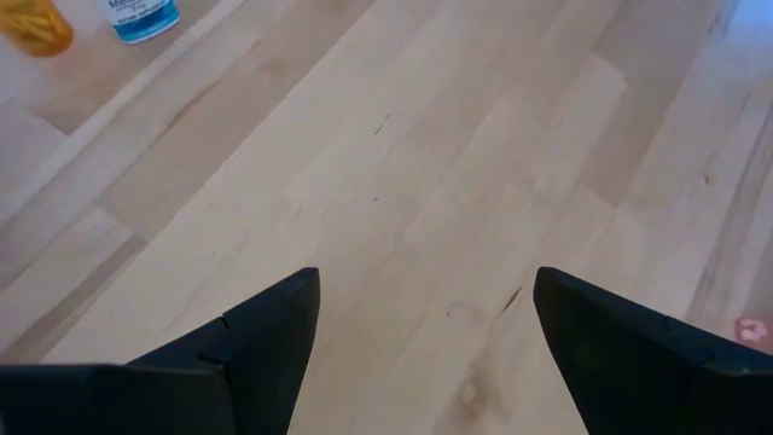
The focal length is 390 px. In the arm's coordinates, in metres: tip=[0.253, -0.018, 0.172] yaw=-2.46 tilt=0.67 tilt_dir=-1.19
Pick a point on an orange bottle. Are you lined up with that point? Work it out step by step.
Orange bottle: at (33, 23)
Spot straight below the gripper: (348, 317)
Offset right in the picture: about -0.222 m
Offset up in the picture: about 0.188 m
Picture right, in the arm's axes = (cos(yaw), sin(yaw)) = (cos(-2.46), sin(-2.46)) = (-0.777, -0.630)
Picture up, in the arm's axes = (-sin(yaw), cos(yaw)) = (0.630, -0.777)
Move = offset right * picture right + offset up * picture up = -0.222 * (-0.777, -0.630) + 0.188 * (0.630, -0.777) = (0.291, -0.006) m
Target = tip + move = (0.253, -0.018) + (0.291, -0.006) = (0.544, -0.024) m
Length of the move = sqrt(0.291^2 + (-0.006)^2) = 0.291 m
Lined up (within 0.02 m)? 0.291 >= 0.02, so no
